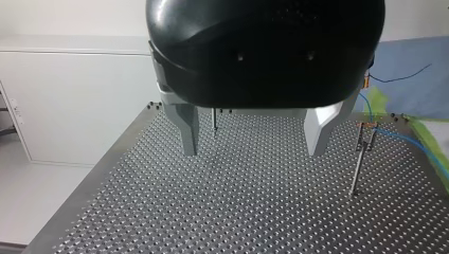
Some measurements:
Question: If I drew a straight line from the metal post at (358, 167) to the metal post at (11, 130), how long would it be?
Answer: 2307 mm

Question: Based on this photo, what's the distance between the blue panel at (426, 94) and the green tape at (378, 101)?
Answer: 249 mm

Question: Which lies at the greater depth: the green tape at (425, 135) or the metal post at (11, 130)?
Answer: the metal post

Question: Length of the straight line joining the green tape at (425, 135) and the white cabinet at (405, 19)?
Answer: 797 mm

